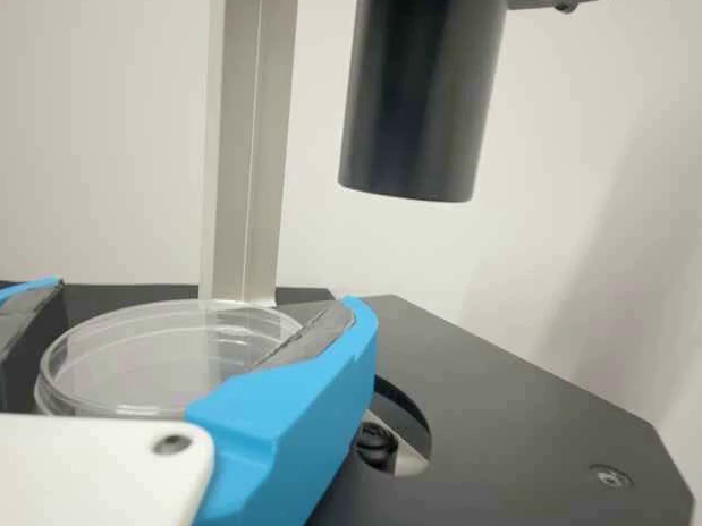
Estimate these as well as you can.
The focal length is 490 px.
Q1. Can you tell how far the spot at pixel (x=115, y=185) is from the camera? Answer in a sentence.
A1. The spot at pixel (x=115, y=185) is at a depth of 26.6 in.

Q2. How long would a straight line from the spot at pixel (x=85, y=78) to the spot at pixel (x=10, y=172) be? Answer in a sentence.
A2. The distance separating the spot at pixel (x=85, y=78) and the spot at pixel (x=10, y=172) is roughly 6.5 in.

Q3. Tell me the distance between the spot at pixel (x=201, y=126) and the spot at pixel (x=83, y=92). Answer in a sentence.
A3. The direct distance between the spot at pixel (x=201, y=126) and the spot at pixel (x=83, y=92) works out to 5.9 in.

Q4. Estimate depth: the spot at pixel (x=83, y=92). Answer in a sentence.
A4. The distance from the camera to the spot at pixel (x=83, y=92) is 25.0 in.

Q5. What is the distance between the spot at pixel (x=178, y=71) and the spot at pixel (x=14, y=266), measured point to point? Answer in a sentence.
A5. The vector from the spot at pixel (x=178, y=71) to the spot at pixel (x=14, y=266) has a length of 14.4 in.

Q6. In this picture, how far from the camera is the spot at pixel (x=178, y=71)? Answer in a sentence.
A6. The distance from the camera to the spot at pixel (x=178, y=71) is 24.9 in.

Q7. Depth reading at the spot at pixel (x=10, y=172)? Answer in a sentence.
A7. The spot at pixel (x=10, y=172) is at a depth of 26.0 in.

